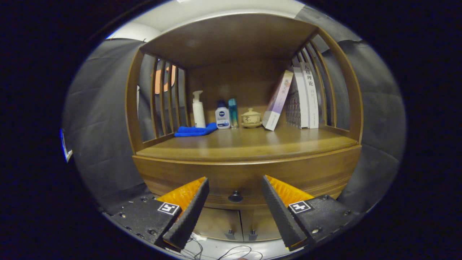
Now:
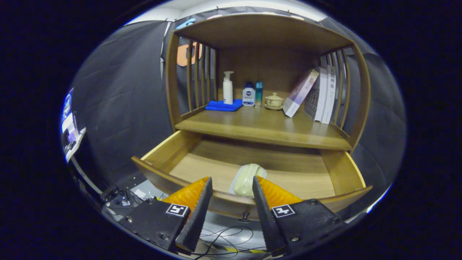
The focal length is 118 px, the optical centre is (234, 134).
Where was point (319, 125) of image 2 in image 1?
[308, 131]
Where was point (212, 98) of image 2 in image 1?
[183, 124]
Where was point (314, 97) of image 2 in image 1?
[294, 102]
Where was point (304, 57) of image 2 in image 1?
[274, 65]
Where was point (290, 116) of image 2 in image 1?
[271, 129]
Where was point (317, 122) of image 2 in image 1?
[305, 128]
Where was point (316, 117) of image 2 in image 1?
[302, 124]
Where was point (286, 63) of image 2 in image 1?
[256, 74]
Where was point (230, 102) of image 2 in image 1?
[202, 126]
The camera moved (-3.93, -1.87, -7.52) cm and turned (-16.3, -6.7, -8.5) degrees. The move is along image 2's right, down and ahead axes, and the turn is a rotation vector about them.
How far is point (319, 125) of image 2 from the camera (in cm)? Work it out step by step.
Same point in image 1: (308, 131)
Lens distortion: too large to triangulate
Estimated depth ≈ 33.4 cm
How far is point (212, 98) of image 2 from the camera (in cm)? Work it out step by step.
Same point in image 1: (183, 124)
Lens distortion: too large to triangulate
Estimated depth ≈ 57.2 cm
